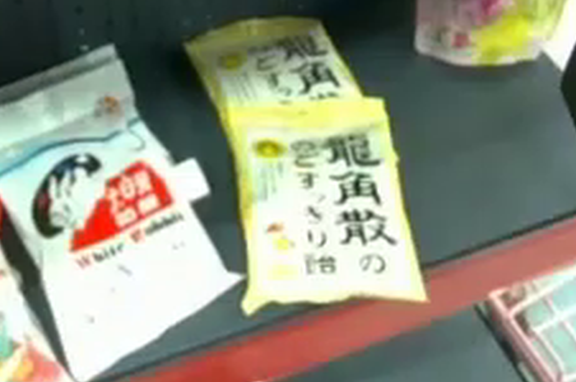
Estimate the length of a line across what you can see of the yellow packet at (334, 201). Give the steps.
Real size ≈ 12.6 cm
Endpoints: (241, 209), (401, 197)
Size in pixels = √((401 - 241)² + (209 - 197)²) = 160 px
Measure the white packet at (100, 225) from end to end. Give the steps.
Real size ≈ 21.2 cm
Endpoints: (29, 96), (159, 333)
Size in pixels = √((159 - 29)² + (333 - 96)²) = 270 px
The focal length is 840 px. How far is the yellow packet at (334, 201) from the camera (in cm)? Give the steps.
Depth = focal length · real size / size in pixels = 840 · 12.6 / 160 = 66.2 cm
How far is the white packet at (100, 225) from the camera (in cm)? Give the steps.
Depth = focal length · real size / size in pixels = 840 · 21.2 / 270 = 66.0 cm
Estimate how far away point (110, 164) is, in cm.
64.8
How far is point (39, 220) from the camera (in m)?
0.616
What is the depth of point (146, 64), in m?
0.783
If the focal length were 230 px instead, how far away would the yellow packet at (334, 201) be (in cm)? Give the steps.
Depth = focal length · real size / size in pixels = 230 · 12.6 / 160 = 18.1 cm
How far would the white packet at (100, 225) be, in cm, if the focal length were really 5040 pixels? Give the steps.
Depth = focal length · real size / size in pixels = 5040 · 21.2 / 270 = 395.7 cm
